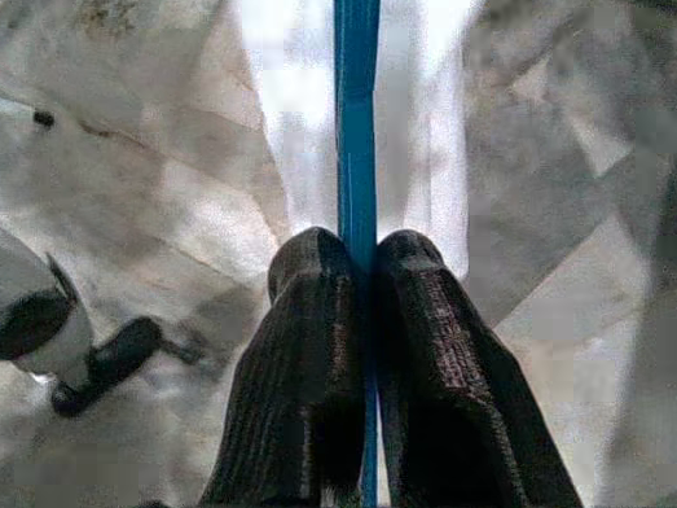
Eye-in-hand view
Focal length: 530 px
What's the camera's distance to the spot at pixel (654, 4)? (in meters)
~1.034 meters
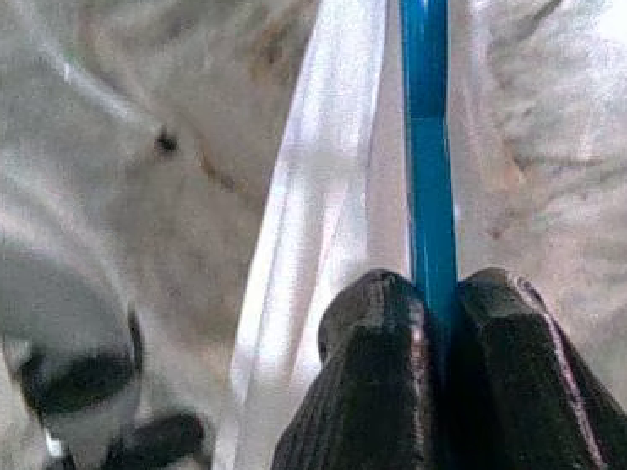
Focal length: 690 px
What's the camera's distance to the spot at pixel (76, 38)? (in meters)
~1.212 meters
